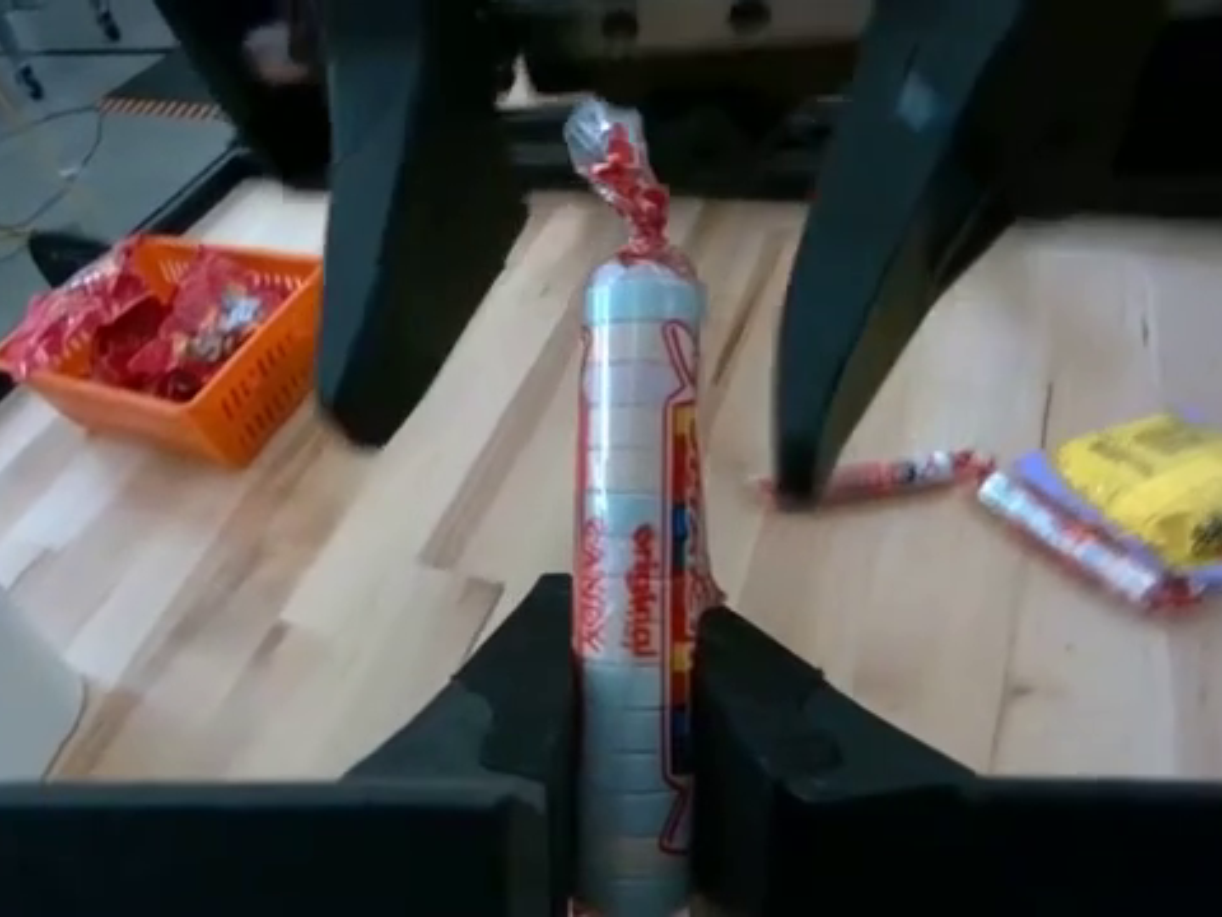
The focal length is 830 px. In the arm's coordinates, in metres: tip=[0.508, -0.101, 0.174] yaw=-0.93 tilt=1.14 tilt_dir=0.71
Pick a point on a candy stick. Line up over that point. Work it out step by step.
Candy stick: at (630, 485)
Spot straight below the gripper: (610, 610)
Offset right in the picture: about 0.005 m
Offset up in the picture: about -0.006 m (measured parallel to the ground, though from here the point appears above the landing spot)
Picture right, in the arm's axes = (cos(yaw), sin(yaw)) = (cos(-0.93), sin(-0.93)) = (0.598, -0.802)
Picture up, in the arm's axes = (-sin(yaw), cos(yaw)) = (0.802, 0.598)
Move = offset right * picture right + offset up * picture up = 0.005 * (0.598, -0.802) + (-0.006) * (0.802, 0.598) = (-0.002, -0.008) m
Goal = tip + move = (0.508, -0.101) + (-0.002, -0.008) = (0.506, -0.109) m
Length of the move = sqrt((-0.002)^2 + (-0.008)^2) = 0.008 m
Lined up already (within 0.02 m)? 0.008 < 0.02, so yes
